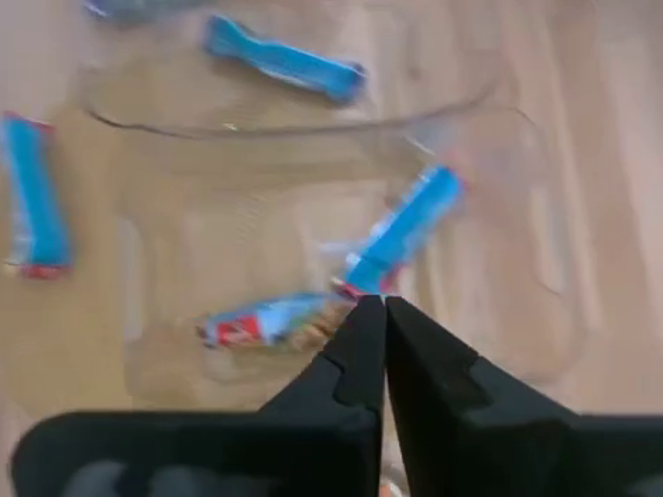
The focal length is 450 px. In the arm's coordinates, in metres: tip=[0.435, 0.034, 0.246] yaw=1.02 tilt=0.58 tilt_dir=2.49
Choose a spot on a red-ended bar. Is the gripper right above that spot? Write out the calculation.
Red-ended bar: pixel (260, 326)
Going straight down, the gripper lands at: (327, 338)
Error right in the picture ≈ -0.050 m
Error up in the picture ≈ 0.008 m
Picture right, in the arm's axes = (cos(yaw), sin(yaw)) = (cos(1.02), sin(1.02)) = (0.523, 0.852)
Picture up, in the arm's axes = (-sin(yaw), cos(yaw)) = (-0.852, 0.523)
Move = error right · picture right + error up · picture up = -0.050 · (0.523, 0.852) + 0.008 · (-0.852, 0.523) = (-0.033, -0.038) m
Target = tip + move = (0.435, 0.034) + (-0.033, -0.038) = (0.402, -0.004) m
Distance to move = √((-0.033)² + (-0.038)²) = 0.050 m
Lined up (within 0.02 m)? 0.050 ≥ 0.02, so no
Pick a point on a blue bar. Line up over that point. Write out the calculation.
Blue bar: pixel (403, 233)
Going straight down, the gripper lands at: (327, 338)
Error right in the picture ≈ 0.055 m
Error up in the picture ≈ 0.078 m
Picture right, in the arm's axes = (cos(yaw), sin(yaw)) = (cos(1.02), sin(1.02)) = (0.523, 0.852)
Picture up, in the arm's axes = (-sin(yaw), cos(yaw)) = (-0.852, 0.523)
Move = error right · picture right + error up · picture up = 0.055 · (0.523, 0.852) + 0.078 · (-0.852, 0.523) = (-0.038, 0.088) m
Target = tip + move = (0.435, 0.034) + (-0.038, 0.088) = (0.397, 0.122) m
Distance to move = √((-0.038)² + 0.088²) = 0.096 m
Lined up before moving (within 0.02 m)? 0.096 ≥ 0.02, so no
